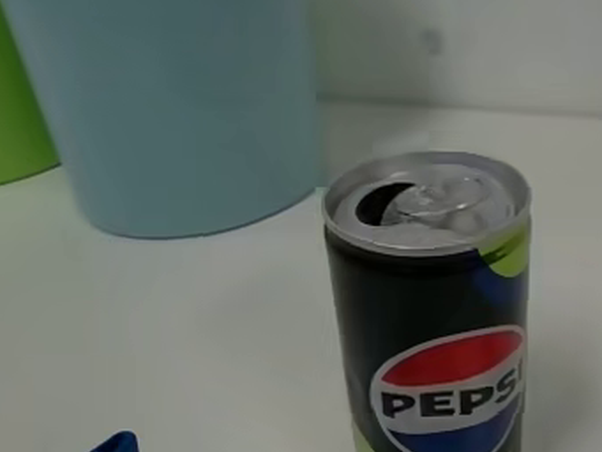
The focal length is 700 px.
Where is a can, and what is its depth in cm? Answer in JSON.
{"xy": [428, 281], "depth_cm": 15.8}
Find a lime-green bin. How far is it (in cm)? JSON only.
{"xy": [11, 128], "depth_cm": 43.5}
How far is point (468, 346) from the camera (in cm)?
17.0
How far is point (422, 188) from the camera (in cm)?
18.2
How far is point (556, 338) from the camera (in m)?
0.279
